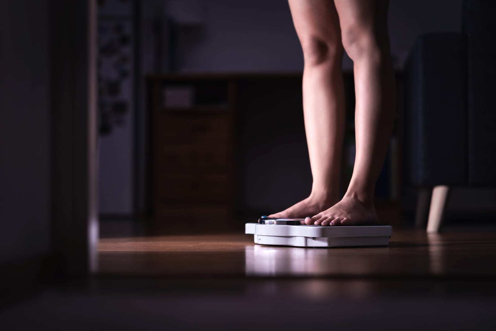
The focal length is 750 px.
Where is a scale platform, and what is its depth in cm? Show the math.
Location: (319, 234)
Edge pixels: (244, 231), (389, 236)
Apparent size = sqrt((389 - 244)^2 + (236 - 231)^2) = 145 px
Physical size ≈ 32.0 cm
Depth = focal length * physical size / apparent size = 750 * 32.0 / 145 = 165.5 cm
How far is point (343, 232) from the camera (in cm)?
163.4
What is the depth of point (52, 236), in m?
1.337
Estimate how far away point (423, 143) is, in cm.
218.6
